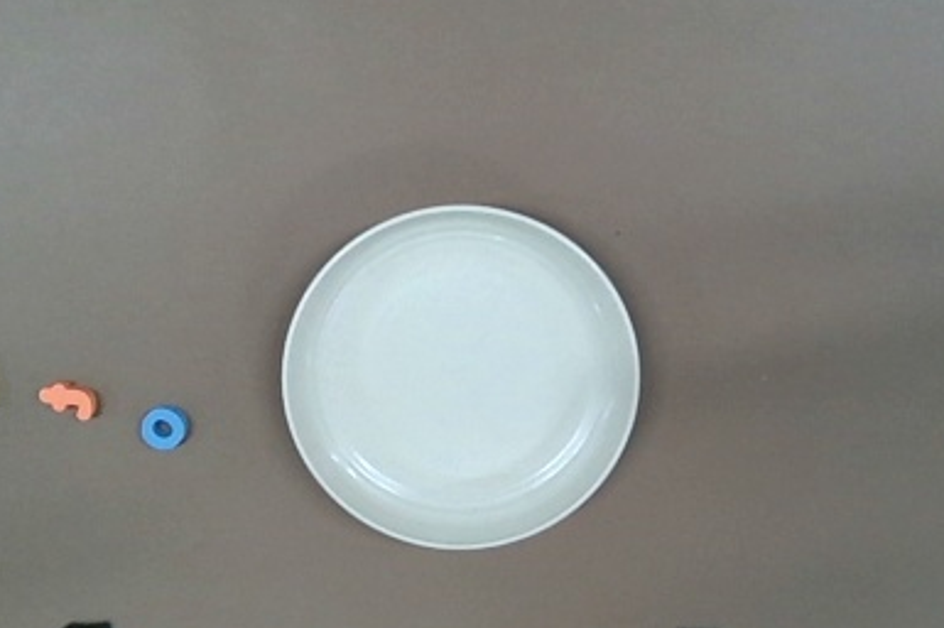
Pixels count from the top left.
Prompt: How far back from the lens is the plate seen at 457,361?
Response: Around 54.5 centimeters.

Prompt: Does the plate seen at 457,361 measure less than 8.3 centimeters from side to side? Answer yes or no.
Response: No

